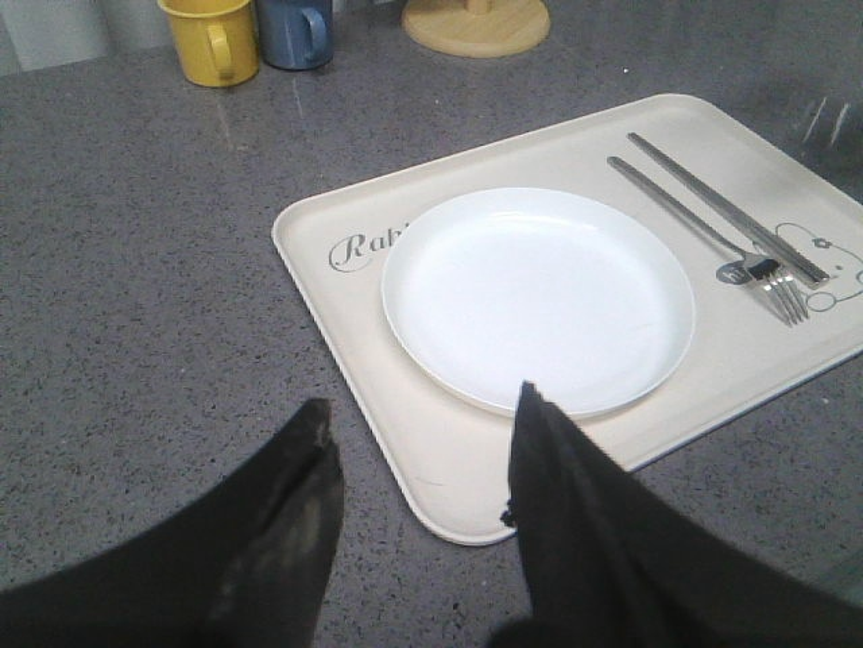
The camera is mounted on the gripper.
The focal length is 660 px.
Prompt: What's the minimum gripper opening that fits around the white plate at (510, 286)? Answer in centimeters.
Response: 18.3 centimeters

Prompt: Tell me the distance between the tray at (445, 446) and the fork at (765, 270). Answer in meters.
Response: 0.241 meters

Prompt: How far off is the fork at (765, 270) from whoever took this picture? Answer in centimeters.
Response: 42.5 centimeters

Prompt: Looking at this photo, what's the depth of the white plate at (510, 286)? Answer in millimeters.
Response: 415 millimeters

